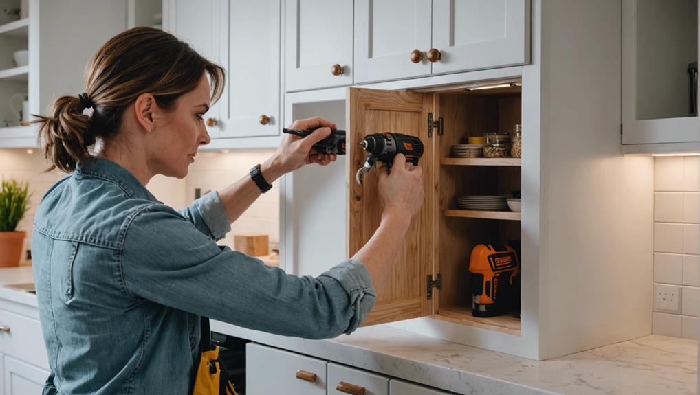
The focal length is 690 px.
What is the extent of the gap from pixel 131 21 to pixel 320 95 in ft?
5.43

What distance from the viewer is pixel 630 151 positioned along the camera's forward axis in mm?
1995

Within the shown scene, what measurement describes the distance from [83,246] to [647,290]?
169cm

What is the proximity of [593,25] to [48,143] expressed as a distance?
1435 mm

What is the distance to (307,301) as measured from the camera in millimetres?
1320

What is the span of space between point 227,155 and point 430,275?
6.05 feet

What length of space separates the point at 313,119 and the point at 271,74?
75cm

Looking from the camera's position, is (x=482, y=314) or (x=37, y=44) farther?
(x=37, y=44)

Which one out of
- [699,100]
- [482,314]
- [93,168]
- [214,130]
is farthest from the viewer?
[214,130]

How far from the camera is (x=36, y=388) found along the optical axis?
2996mm

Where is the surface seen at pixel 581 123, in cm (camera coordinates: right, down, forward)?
(63, -20, 188)

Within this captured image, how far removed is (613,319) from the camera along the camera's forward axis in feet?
6.63

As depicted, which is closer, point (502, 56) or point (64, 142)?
point (64, 142)

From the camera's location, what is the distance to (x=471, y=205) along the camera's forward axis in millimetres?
2061

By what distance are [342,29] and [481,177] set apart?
66 centimetres

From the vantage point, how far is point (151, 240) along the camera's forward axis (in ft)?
4.01

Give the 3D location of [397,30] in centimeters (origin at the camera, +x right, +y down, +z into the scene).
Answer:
(14, -49, 205)

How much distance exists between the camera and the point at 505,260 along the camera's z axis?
80.4 inches

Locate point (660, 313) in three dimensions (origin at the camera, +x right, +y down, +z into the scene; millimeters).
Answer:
(967, 362, 2158)

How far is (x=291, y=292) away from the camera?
51.5 inches

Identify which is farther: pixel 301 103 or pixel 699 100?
pixel 301 103

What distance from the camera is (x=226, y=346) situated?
2482 millimetres

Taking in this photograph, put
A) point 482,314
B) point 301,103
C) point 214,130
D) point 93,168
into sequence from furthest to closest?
point 214,130 → point 301,103 → point 482,314 → point 93,168
